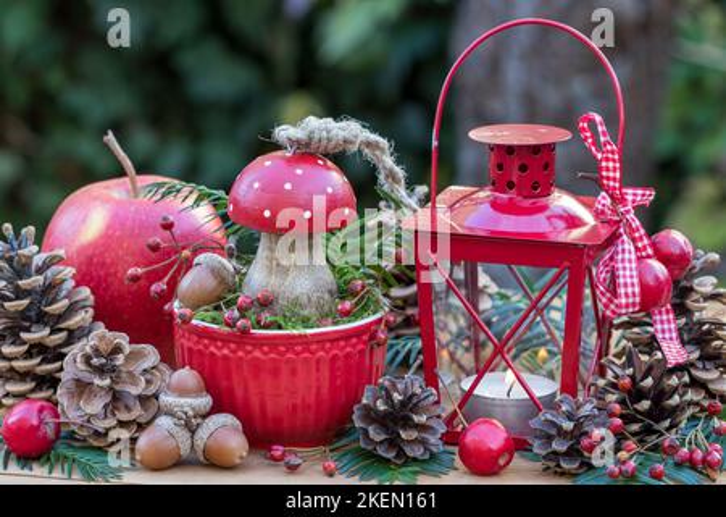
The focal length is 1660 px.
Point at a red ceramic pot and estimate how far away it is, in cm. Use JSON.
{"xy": [284, 377], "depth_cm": 65.6}
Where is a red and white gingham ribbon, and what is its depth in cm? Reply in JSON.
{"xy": [625, 244], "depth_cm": 65.6}
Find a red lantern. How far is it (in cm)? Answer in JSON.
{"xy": [513, 244], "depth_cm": 64.9}
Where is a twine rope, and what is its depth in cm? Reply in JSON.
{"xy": [349, 144], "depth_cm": 67.6}
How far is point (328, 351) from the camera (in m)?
0.660
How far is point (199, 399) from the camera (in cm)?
65.0
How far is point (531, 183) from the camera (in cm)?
66.2
